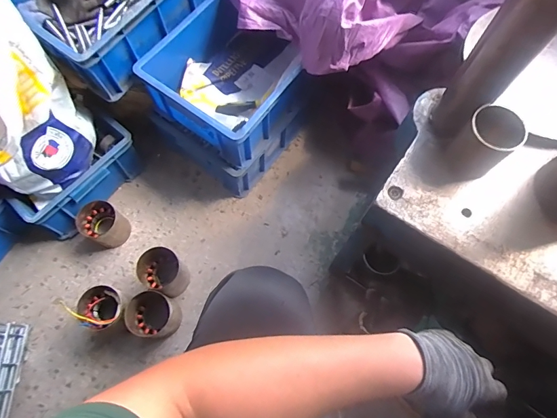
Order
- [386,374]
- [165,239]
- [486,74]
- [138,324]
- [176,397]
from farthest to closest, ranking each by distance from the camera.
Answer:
[165,239], [138,324], [486,74], [386,374], [176,397]

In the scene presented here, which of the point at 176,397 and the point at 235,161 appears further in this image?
the point at 235,161

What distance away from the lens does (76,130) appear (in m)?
0.84

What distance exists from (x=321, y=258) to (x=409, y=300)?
0.749 ft

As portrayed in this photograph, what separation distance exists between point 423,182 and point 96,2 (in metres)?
0.77

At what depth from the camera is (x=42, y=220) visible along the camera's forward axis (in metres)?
0.88

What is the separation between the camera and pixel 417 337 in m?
0.42

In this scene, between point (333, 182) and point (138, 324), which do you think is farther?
point (333, 182)

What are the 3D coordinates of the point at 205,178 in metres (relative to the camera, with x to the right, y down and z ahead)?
(-0.192, -0.080, 1.012)

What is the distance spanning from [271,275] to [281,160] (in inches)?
23.62

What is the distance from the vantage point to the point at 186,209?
1.02m

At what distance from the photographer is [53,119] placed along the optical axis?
30.98 inches

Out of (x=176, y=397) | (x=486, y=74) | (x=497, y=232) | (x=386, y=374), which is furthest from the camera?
(x=497, y=232)

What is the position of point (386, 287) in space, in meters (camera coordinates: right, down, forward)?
(0.239, 0.174, 0.847)

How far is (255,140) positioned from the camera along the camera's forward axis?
84.4 cm

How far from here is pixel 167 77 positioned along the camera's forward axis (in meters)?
0.92

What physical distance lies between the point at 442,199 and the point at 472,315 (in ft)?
1.39

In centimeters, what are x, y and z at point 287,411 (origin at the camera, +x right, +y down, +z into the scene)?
(0.9, 19.4, 36.7)

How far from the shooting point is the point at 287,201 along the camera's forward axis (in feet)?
3.33

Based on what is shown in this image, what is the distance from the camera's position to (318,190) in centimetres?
102.5

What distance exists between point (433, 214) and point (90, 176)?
752 mm

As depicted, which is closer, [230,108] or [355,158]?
[230,108]

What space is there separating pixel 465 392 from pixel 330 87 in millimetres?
793
